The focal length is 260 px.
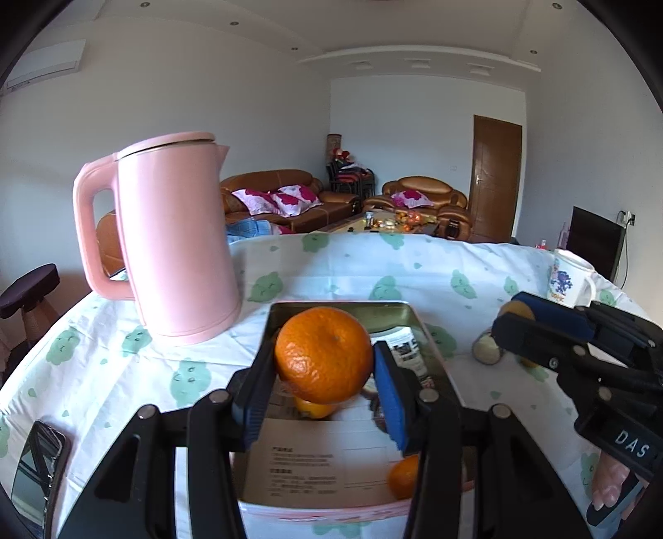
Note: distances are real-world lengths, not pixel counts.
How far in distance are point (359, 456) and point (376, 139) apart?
15.204ft

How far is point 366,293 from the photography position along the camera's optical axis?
1.208 ft

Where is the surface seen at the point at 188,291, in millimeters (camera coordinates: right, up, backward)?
(-146, -9, -245)

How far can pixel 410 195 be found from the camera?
10.807 ft

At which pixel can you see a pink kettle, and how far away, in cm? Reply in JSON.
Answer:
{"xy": [174, 245], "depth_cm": 22.2}

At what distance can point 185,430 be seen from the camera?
6.2cm

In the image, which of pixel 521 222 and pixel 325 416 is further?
pixel 521 222

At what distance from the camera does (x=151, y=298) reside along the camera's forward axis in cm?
23.3

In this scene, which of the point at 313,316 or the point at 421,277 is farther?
the point at 421,277

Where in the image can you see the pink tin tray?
(332, 512)

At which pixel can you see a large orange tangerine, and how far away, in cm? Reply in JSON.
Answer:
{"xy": [324, 355], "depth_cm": 10.0}

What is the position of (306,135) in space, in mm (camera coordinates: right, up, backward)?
(-283, 2418, -3622)

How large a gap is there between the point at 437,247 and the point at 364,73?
471.2 cm

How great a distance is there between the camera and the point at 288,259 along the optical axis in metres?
0.389

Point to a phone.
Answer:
(37, 473)

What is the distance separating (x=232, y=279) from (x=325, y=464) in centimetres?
24.3

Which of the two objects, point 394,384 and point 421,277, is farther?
point 421,277

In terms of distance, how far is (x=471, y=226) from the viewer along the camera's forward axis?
2975 millimetres

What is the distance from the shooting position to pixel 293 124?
3.292m

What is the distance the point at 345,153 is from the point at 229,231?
3.416 metres

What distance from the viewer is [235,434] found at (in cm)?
6.5

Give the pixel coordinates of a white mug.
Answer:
(570, 280)
